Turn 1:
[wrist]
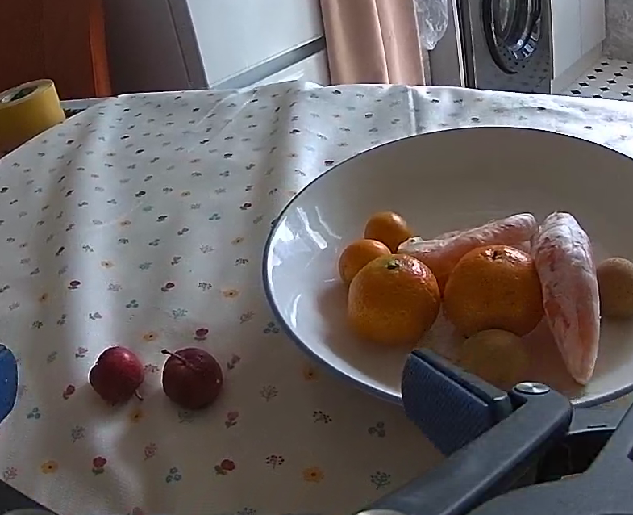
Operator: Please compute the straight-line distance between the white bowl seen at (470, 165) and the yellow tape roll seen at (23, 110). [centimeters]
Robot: The distance is about 43.4 centimeters.
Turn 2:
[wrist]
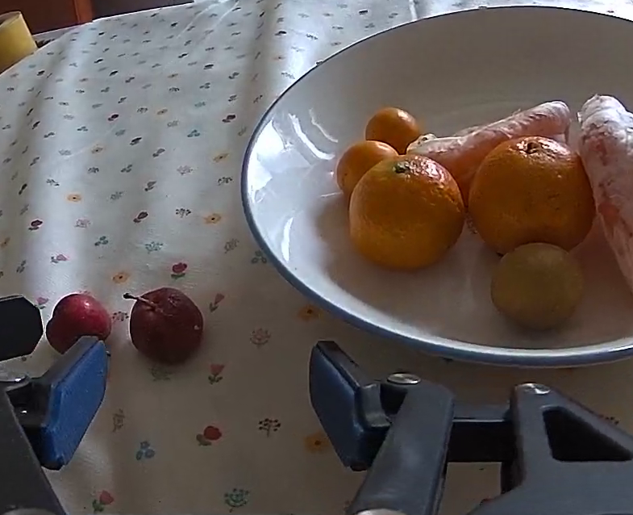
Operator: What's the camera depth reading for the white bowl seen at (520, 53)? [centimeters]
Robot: Close to 26.3 centimeters.
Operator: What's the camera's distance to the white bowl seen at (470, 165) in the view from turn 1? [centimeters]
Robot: Roughly 33.0 centimeters.
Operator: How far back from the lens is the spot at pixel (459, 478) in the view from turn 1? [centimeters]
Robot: 7.1 centimeters.
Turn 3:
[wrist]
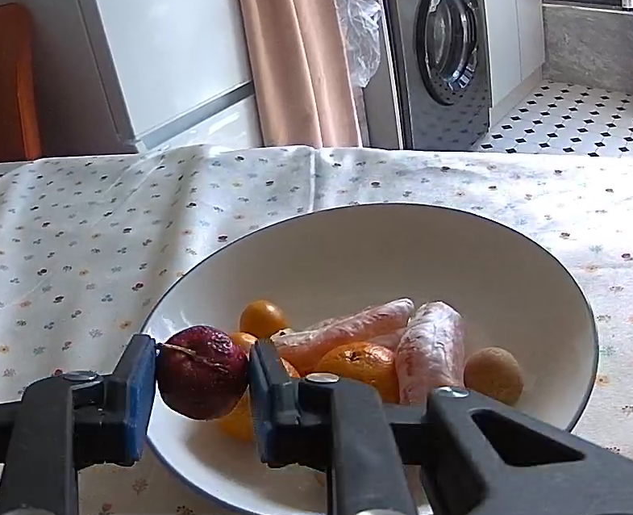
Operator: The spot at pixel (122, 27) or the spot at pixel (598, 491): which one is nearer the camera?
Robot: The spot at pixel (598, 491).
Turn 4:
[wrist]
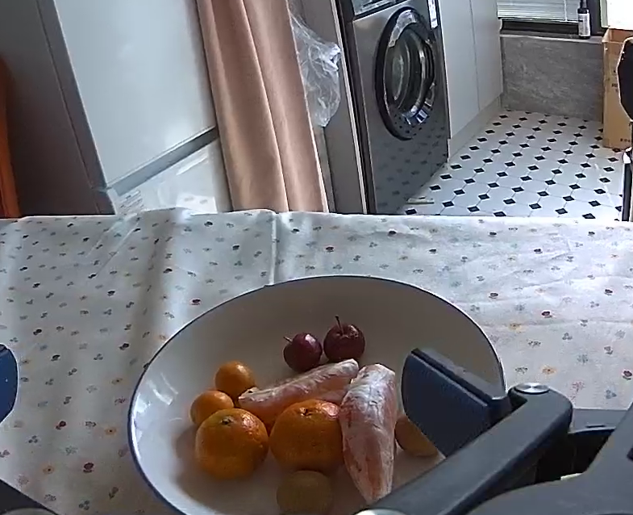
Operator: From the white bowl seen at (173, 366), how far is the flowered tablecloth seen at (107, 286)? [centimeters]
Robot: I'd say 18.0 centimeters.
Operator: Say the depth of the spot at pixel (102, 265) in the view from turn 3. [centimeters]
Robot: About 40.4 centimeters.
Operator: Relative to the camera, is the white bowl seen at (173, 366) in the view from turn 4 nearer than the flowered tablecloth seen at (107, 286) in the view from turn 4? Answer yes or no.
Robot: yes
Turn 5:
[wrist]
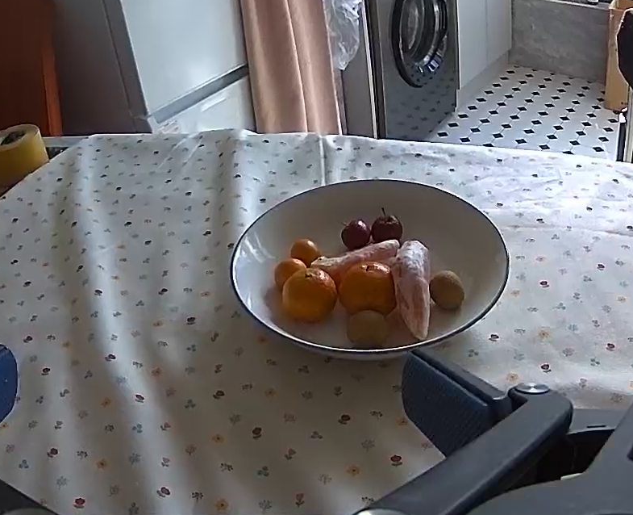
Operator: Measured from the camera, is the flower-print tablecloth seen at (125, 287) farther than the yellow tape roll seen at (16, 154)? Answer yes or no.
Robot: no
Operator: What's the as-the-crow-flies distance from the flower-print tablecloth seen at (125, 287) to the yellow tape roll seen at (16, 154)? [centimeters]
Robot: Just about 30.4 centimeters.
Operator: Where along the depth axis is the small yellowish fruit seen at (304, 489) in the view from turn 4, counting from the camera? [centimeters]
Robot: The camera is 27.5 centimeters from the small yellowish fruit seen at (304, 489) in the view from turn 4.
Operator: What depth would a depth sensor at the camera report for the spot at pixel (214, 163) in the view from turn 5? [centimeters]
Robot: It's about 66.2 centimeters away.
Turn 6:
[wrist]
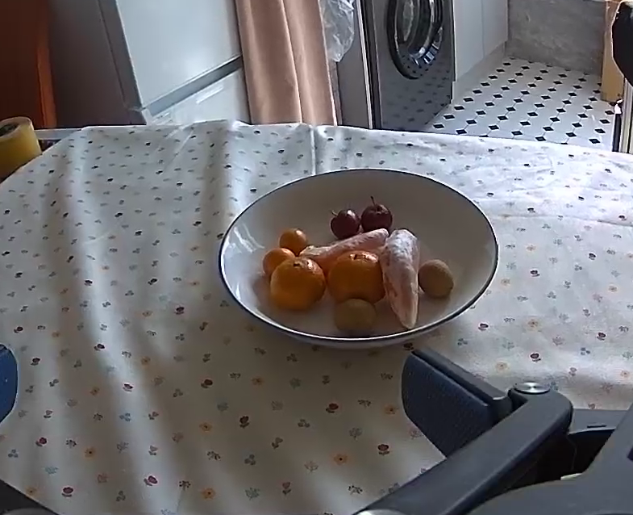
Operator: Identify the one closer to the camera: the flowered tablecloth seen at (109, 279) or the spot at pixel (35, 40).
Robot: The flowered tablecloth seen at (109, 279), I think.
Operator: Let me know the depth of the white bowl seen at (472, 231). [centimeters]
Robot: I'd say 45.4 centimeters.
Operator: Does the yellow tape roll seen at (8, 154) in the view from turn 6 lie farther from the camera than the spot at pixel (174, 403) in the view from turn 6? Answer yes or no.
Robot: yes
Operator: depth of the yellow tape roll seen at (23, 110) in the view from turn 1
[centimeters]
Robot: 53.0 centimeters.
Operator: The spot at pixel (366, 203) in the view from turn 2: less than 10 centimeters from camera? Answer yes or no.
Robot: no
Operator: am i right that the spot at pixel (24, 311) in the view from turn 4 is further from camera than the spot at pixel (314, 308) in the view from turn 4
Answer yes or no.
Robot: yes
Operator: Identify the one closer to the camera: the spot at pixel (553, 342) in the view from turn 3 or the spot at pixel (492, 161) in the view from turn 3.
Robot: It looks like the spot at pixel (553, 342) in the view from turn 3 is nearer.
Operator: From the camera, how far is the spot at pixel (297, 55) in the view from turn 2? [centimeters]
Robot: 35.1 centimeters.
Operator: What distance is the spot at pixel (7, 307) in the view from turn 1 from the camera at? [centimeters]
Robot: Roughly 32.0 centimeters.
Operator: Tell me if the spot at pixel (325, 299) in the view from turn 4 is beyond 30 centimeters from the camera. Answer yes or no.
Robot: yes
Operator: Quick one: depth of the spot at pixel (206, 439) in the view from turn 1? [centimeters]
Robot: About 23.3 centimeters.
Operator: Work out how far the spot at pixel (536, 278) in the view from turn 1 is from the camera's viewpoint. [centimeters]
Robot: Maybe 22.8 centimeters.
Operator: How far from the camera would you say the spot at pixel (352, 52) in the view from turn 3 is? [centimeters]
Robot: 144.7 centimeters, roughly.
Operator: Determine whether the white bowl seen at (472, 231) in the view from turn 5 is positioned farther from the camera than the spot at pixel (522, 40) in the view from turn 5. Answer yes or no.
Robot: no
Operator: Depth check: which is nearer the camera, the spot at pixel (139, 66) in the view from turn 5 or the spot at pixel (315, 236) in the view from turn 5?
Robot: Should be the spot at pixel (315, 236) in the view from turn 5.
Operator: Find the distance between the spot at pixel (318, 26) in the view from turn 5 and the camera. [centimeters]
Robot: Its depth is about 143.8 centimeters.
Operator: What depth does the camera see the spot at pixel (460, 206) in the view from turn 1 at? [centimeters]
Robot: Depth: 32.5 centimeters.
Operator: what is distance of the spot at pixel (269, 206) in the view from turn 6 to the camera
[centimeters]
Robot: About 50.0 centimeters from the camera.
